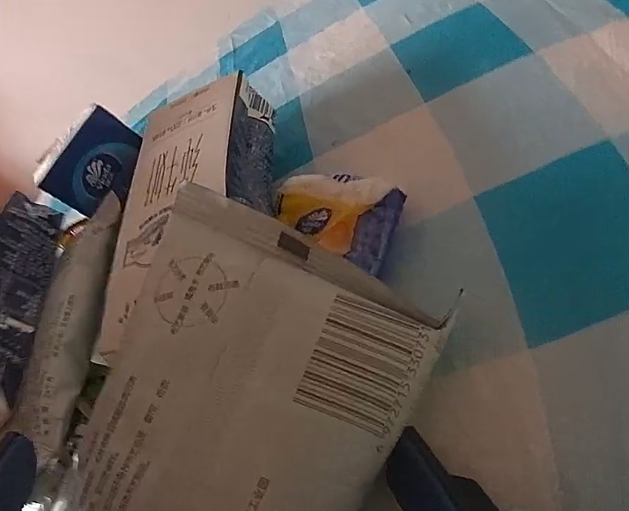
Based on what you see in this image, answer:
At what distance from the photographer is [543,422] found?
0.108 m

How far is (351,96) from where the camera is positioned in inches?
8.76

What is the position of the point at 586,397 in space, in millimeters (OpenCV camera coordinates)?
(80, 36, 105)

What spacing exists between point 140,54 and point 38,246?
4.424 ft

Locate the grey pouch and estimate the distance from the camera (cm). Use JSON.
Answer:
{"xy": [256, 441], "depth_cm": 10.2}

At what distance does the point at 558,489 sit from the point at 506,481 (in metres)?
0.016

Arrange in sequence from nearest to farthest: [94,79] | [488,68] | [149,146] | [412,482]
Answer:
[412,482] → [488,68] → [149,146] → [94,79]

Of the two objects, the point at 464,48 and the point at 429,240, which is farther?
the point at 464,48

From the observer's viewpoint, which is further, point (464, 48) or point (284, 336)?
point (464, 48)

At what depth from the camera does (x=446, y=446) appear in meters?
0.120

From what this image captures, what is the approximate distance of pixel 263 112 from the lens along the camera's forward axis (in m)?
0.211

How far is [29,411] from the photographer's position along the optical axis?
0.407 ft

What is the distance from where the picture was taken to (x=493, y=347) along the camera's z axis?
0.128 metres

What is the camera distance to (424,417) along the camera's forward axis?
0.128 meters

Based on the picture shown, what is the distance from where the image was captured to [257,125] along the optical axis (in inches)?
7.94

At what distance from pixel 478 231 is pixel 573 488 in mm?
89

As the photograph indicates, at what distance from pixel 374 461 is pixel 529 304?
0.229 ft

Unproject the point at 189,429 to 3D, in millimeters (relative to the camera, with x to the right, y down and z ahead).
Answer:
(-31, 45, 105)
